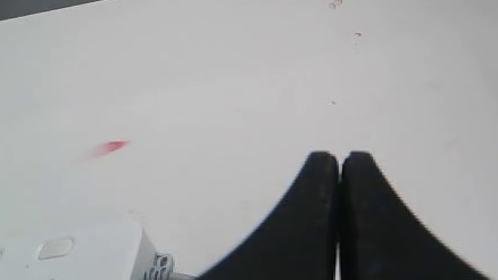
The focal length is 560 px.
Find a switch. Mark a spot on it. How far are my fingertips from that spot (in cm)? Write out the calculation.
Where the fingertips would meet: pixel (339, 223), depth ≈ 12.0 cm
Switch: pixel (56, 247), depth ≈ 32.2 cm
Ahead = object depth - fingertip depth = 32.2 - 12.0 = 20.2 cm
Right of the fingertips ≈ -15.8 cm
Down from the fingertips ≈ 6.9 cm
Total distance = √(ahead² + right² + down²) = √(20.2² + (-15.8)² + 6.9²) = 26.6 cm
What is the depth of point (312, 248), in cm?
7.7
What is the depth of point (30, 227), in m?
0.379
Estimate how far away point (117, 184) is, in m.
0.400
